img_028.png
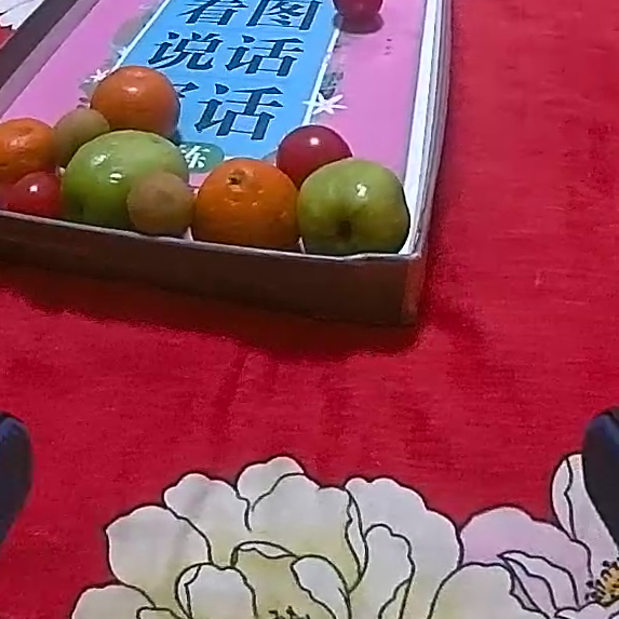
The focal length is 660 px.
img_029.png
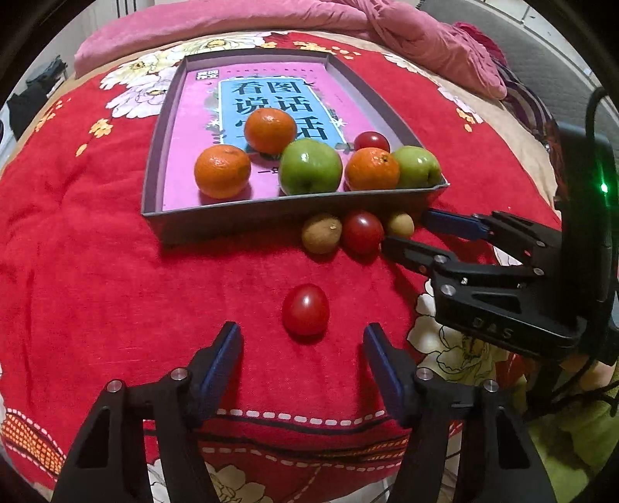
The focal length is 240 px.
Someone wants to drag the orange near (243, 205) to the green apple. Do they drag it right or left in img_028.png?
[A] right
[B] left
A
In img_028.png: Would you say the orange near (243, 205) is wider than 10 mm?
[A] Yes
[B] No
A
